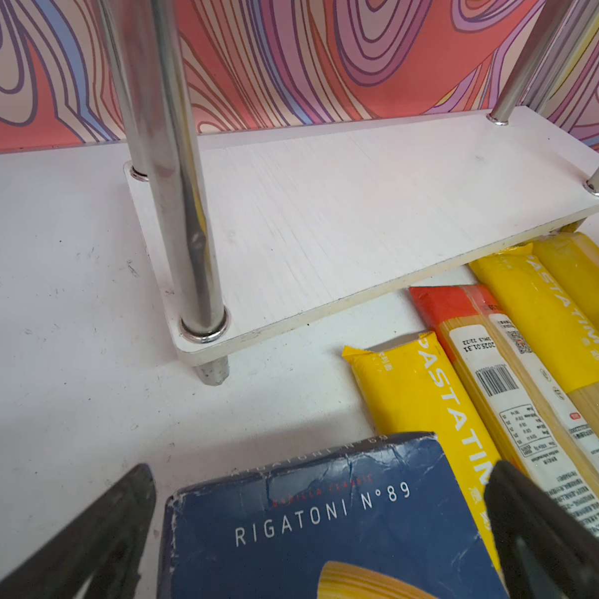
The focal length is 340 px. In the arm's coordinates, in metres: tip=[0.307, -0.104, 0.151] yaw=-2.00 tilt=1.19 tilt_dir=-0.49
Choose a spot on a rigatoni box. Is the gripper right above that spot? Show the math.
Rigatoni box: at (329, 534)
Going straight down, the gripper lands at: (290, 533)
Offset right in the picture ~ 0.018 m
Offset up in the picture ~ -0.001 m
Picture right, in the arm's axes = (cos(yaw), sin(yaw)) = (cos(-2.00), sin(-2.00)) = (-0.416, -0.909)
Picture up, in the arm's axes = (-sin(yaw), cos(yaw)) = (0.909, -0.416)
Move = offset right * picture right + offset up * picture up = 0.018 * (-0.416, -0.909) + (-0.001) * (0.909, -0.416) = (-0.008, -0.016) m
Target = tip + move = (0.307, -0.104) + (-0.008, -0.016) = (0.299, -0.120) m
Length of the move = sqrt((-0.008)**2 + (-0.016)**2) = 0.018 m
Lined up (within 0.02 m)? 0.018 < 0.02, so yes
